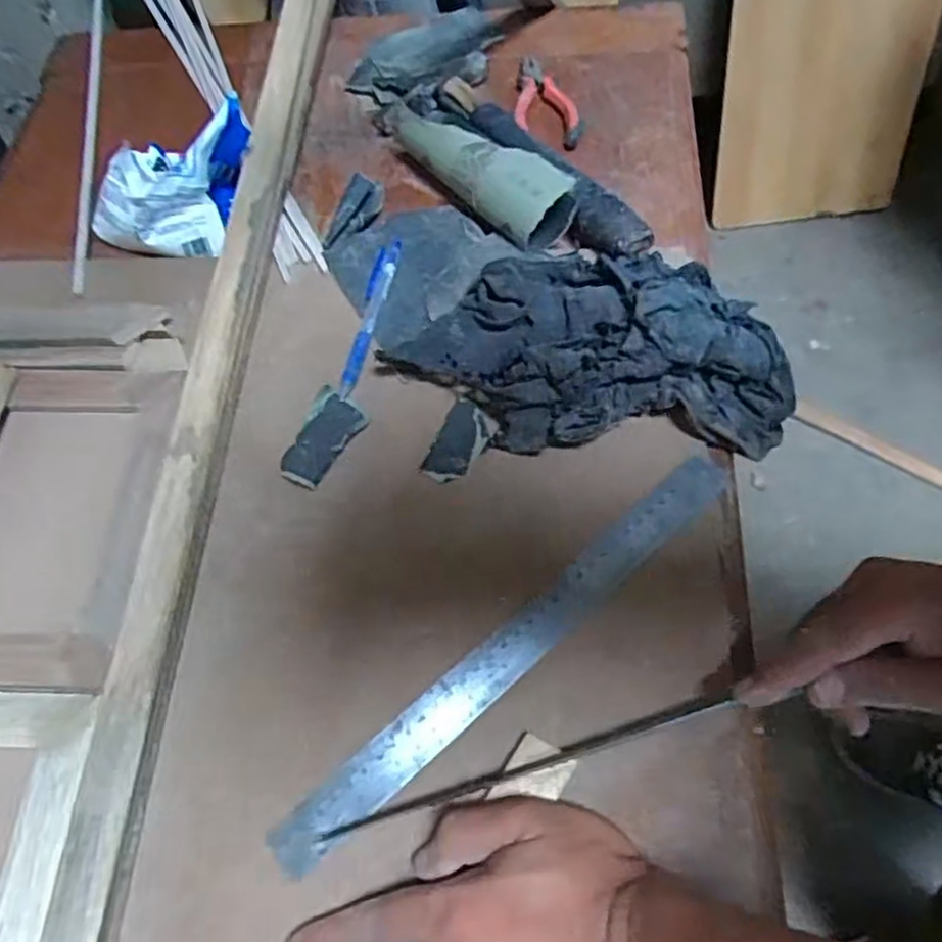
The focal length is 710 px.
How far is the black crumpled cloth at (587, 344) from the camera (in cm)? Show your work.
Opposite edges: (376, 355), (790, 366)
True size ≈ 26.5 cm
Size in the image = √((790 − 376)² + (366 − 355)²) = 414 px
Distance = focal length × true size ÷ size in the image = 710 × 26.5 ÷ 414 = 45.4 cm
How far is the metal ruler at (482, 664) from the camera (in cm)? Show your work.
Opposite edges: (279, 861), (712, 464)
True size ≈ 32.9 cm
Size in the image = √((712 − 279)² + (861 − 464)²) = 587 px
Distance = focal length × true size ÷ size in the image = 710 × 32.9 ÷ 587 = 39.8 cm
